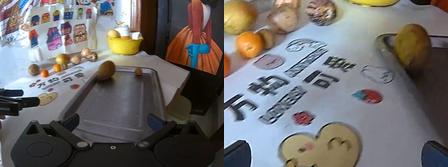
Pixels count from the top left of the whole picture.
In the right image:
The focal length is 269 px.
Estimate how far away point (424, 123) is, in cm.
24.7
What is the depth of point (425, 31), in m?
0.336
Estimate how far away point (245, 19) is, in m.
0.350
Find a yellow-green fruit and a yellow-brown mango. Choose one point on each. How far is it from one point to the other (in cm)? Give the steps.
Yellow-green fruit: at (235, 16), depth ≈ 34.2 cm
Yellow-brown mango: at (413, 47), depth ≈ 31.8 cm
Gap in the image plane ≈ 23.6 cm
Depth gap = 34.2 - 31.8 = 2.4 cm
Total distance = √(gap in the image plane² + depth gap²) = √(23.6² + 2.4²) = 23.7 cm
